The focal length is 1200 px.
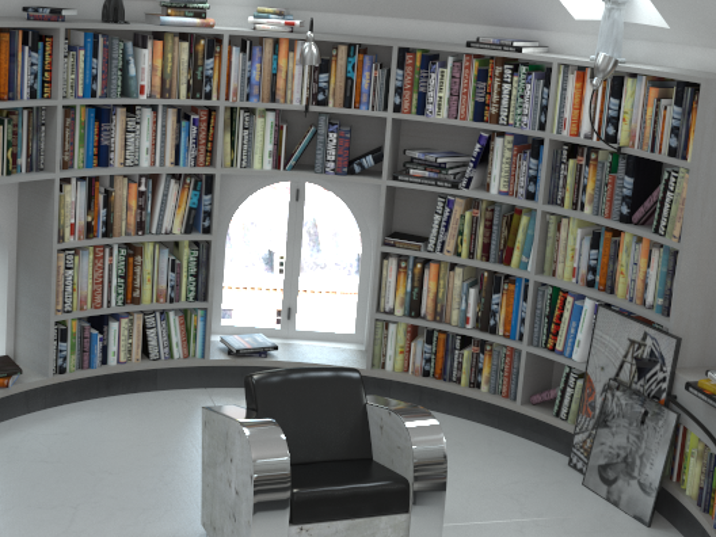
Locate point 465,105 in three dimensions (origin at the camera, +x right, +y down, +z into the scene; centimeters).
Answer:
(58, -89, 650)

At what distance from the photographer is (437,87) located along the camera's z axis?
654cm

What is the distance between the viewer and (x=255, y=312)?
3261 centimetres

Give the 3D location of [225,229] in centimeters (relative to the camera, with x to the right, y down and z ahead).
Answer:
(-80, -23, 723)

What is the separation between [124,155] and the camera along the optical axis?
254 inches

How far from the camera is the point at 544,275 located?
643cm

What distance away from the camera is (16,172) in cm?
605

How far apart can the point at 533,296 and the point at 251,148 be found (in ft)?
5.77

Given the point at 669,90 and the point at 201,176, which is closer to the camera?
the point at 669,90

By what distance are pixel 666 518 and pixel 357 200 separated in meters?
2.52

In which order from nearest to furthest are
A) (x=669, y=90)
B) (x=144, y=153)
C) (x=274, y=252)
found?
(x=669, y=90) → (x=144, y=153) → (x=274, y=252)

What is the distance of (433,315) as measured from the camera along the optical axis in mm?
6814

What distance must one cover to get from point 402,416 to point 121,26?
265 cm

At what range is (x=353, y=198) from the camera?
7.10 m

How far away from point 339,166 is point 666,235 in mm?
1888

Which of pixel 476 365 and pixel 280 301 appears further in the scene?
pixel 280 301

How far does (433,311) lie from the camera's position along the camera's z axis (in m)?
6.81

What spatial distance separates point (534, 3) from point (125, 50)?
2.18 metres

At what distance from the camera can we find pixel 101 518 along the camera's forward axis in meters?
5.26

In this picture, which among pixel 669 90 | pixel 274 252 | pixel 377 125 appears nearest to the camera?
pixel 669 90

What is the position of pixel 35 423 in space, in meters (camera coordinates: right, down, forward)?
(-1.67, 0.80, 6.22)

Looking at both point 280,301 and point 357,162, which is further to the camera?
point 280,301

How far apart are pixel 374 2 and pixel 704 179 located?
7.12 ft
